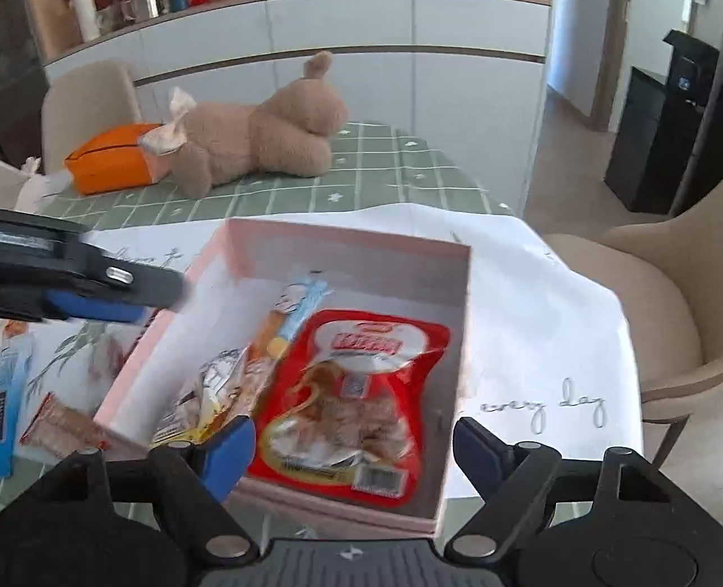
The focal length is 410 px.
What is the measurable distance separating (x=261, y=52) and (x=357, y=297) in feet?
3.622

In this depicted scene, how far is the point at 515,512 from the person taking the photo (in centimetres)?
6.2

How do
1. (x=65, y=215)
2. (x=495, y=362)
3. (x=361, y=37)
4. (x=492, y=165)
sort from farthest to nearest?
(x=492, y=165), (x=361, y=37), (x=65, y=215), (x=495, y=362)

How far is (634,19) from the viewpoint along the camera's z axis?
6.279ft

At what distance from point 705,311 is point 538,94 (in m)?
0.849

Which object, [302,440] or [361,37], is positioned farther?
[361,37]

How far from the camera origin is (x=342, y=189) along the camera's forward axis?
0.480 m

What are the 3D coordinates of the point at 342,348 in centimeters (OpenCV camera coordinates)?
(-1.1, 3.3, 24.9)

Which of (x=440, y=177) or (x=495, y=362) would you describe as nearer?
(x=495, y=362)

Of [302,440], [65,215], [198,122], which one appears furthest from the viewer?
[65,215]

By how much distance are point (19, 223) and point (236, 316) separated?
0.747 ft

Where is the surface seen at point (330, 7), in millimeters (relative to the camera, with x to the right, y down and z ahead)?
(-82, -840, 1013)

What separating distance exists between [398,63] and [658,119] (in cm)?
131.7

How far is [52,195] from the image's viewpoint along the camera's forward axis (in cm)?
55.8

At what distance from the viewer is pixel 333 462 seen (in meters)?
0.206

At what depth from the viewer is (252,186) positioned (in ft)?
1.634

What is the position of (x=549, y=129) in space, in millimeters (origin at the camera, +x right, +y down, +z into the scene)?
(1284, -1143, 2506)

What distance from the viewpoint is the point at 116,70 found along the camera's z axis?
1.035 metres

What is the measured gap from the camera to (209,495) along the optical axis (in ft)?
0.219

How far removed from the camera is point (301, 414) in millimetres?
226

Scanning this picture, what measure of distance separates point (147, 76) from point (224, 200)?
3.392ft

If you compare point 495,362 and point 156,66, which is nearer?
point 495,362

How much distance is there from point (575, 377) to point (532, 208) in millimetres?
1700
